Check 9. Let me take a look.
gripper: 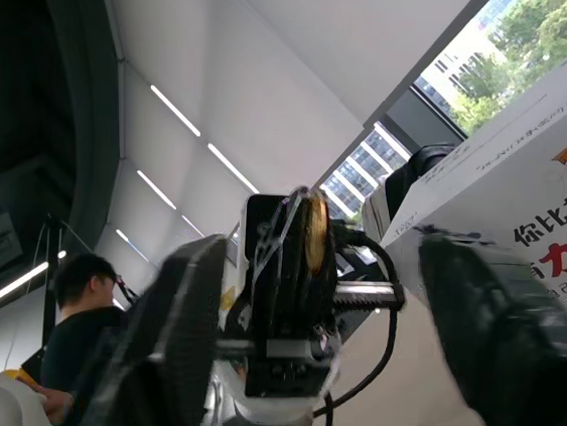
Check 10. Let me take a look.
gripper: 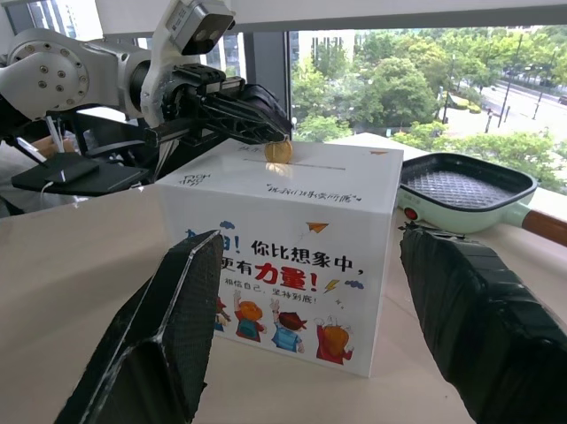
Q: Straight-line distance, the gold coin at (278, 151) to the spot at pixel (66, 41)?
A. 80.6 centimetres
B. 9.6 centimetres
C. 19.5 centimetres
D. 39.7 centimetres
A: C
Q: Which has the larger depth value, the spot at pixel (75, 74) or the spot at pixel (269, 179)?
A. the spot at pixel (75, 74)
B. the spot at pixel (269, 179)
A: A
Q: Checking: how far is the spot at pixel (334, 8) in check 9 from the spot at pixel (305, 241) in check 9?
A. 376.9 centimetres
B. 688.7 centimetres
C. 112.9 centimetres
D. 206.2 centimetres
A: C
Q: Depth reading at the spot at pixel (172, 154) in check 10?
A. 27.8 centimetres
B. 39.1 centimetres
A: A
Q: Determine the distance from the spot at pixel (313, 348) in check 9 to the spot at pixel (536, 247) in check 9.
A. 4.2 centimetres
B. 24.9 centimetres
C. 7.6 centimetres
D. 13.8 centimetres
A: D
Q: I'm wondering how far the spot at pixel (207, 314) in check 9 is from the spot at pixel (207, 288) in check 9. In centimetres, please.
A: 0.6 centimetres
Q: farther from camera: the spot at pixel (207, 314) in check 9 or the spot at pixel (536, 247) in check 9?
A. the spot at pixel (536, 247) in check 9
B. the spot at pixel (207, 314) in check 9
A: A
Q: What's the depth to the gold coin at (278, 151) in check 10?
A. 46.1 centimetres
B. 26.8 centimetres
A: B
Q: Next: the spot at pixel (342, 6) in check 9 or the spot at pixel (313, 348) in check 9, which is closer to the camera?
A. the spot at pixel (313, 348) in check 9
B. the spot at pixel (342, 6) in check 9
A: A
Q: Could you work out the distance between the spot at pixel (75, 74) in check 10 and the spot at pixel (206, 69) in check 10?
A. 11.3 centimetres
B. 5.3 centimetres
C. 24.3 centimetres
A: A
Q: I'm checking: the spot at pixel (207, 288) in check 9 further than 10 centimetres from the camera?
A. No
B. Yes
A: A
